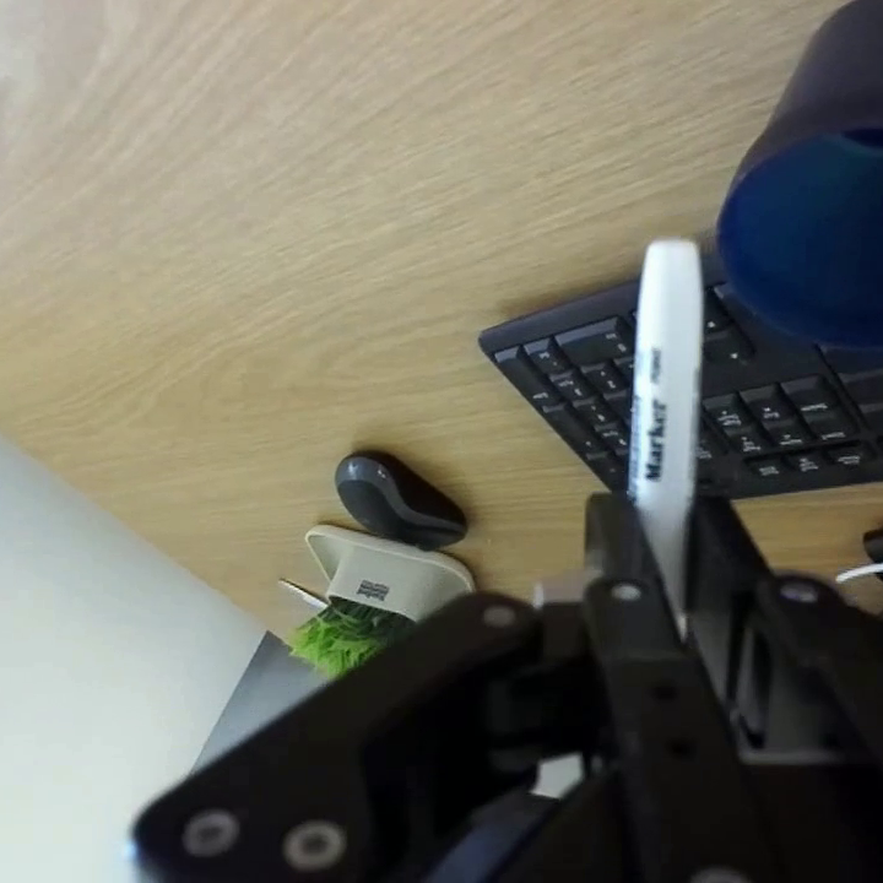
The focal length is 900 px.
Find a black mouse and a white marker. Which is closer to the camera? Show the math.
Black mouse: pixel (391, 500), depth ≈ 58.4 cm
White marker: pixel (665, 418), depth ≈ 16.3 cm
Comparison: 16.3 < 58.4
Closer to the camera: white marker
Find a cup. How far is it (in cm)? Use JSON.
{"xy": [872, 225], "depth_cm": 25.6}
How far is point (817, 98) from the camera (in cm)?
23.1
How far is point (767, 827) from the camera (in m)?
0.08
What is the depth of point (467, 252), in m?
0.42
